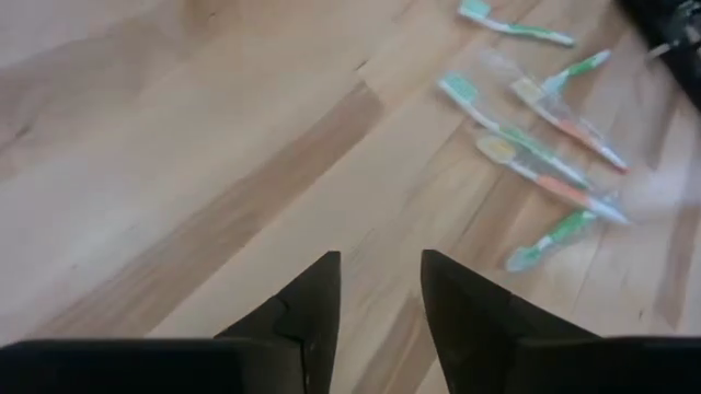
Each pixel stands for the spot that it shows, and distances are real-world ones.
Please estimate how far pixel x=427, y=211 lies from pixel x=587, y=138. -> 24.1 cm.
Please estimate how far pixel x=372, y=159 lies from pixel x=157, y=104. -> 13.1 cm.
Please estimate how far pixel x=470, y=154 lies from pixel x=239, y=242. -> 19.2 cm.
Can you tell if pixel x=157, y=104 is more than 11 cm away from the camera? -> Yes.
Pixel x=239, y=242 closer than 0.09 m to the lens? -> No.
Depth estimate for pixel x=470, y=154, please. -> 28.5 cm.
